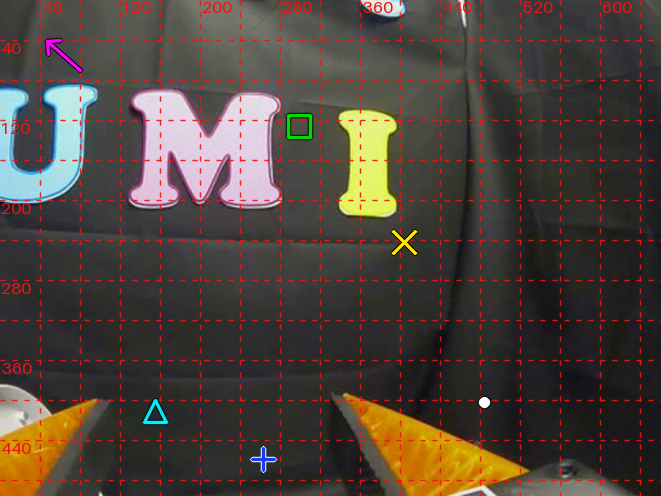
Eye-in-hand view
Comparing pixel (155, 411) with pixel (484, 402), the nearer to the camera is pixel (155, 411).
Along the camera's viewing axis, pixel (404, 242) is 45.3 inches out.
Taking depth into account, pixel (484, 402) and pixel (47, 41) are 60.6 inches apart.
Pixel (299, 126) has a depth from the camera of 40.8 inches.
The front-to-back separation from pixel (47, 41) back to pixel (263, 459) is 9.8 inches.
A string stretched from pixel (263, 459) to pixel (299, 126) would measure 38.7 inches.
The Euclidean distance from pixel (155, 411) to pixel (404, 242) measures 30.4 inches.
